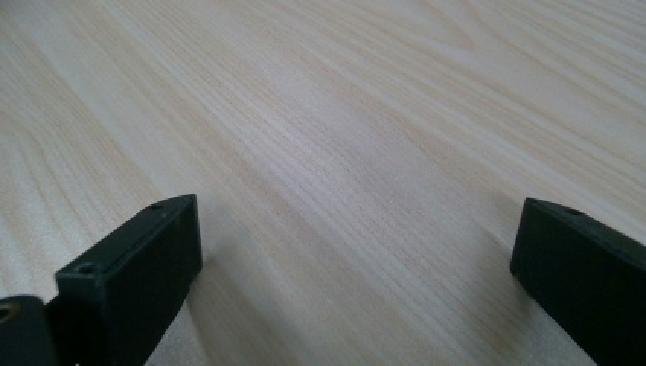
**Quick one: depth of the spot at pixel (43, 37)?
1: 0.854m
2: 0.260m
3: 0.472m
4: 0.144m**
4: 0.144m

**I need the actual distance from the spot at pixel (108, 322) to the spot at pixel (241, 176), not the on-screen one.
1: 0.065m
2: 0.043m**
1: 0.065m

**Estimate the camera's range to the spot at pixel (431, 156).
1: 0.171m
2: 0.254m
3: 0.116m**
3: 0.116m

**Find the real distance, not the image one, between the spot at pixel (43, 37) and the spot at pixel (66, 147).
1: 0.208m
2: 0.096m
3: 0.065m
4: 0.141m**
3: 0.065m

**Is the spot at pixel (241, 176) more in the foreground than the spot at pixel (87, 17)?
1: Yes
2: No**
1: Yes

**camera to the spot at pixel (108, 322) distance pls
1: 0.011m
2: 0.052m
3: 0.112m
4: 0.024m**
2: 0.052m

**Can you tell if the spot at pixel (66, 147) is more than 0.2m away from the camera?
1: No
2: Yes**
1: No

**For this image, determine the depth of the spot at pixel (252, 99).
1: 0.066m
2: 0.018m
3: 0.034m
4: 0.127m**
4: 0.127m

